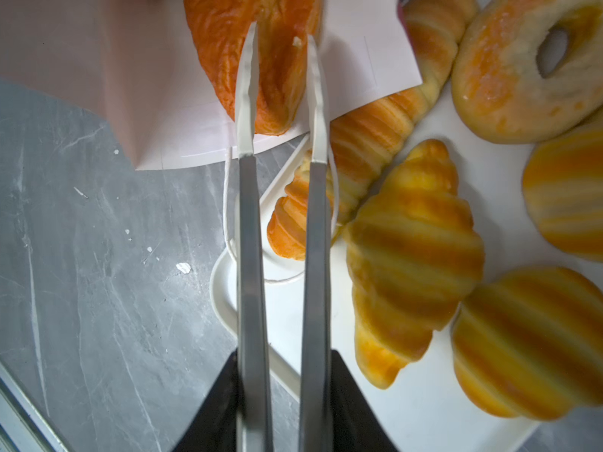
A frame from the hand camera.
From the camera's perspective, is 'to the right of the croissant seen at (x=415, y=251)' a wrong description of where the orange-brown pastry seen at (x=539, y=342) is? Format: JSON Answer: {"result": "no"}
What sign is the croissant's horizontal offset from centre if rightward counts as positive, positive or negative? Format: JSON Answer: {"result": "positive"}
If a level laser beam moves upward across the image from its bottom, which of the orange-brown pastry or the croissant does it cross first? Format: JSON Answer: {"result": "the orange-brown pastry"}
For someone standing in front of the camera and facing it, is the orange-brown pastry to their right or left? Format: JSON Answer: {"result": "left"}
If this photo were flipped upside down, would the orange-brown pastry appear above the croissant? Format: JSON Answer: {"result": "yes"}
